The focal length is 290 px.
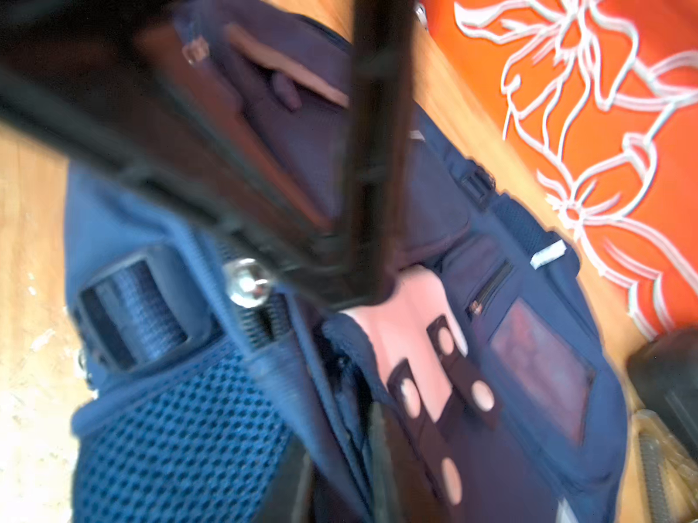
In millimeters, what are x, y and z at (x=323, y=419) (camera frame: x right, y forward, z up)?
(-7, 79, -39)

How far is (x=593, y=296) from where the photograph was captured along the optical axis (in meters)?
0.375

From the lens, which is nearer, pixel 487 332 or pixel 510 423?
pixel 510 423

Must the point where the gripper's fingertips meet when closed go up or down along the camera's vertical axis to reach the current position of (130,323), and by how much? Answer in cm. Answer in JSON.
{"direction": "up", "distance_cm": 3.1}

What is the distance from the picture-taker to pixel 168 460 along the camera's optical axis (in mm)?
77

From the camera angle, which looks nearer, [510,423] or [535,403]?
[510,423]

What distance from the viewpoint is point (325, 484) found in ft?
0.238

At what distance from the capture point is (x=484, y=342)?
0.721ft

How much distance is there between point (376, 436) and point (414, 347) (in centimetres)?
7.0

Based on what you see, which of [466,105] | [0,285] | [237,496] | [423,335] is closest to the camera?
[237,496]

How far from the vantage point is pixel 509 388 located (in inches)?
8.29

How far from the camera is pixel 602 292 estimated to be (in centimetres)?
38.4

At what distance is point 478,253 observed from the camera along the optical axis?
265 millimetres

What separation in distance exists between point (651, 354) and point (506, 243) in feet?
0.676

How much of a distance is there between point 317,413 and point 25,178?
0.282 metres

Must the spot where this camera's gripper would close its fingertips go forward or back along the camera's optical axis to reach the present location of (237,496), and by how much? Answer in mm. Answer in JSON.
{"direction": "back", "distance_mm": 20}

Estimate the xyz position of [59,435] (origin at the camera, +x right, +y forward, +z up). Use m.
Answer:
(-0.161, 0.164, -0.091)

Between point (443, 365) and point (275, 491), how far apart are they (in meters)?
0.117

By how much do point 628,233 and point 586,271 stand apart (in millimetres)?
77

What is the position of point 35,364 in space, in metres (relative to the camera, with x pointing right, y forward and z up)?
(-0.185, 0.173, -0.057)

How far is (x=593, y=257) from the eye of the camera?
0.436m

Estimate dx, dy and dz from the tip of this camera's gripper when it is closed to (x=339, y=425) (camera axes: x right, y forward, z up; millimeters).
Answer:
(-1, -15, 6)

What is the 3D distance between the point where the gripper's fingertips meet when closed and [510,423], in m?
0.152

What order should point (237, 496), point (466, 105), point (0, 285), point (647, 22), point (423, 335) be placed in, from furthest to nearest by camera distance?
point (466, 105) > point (647, 22) > point (0, 285) > point (423, 335) > point (237, 496)

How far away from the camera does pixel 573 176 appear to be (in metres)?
0.434

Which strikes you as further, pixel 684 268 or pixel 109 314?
pixel 684 268
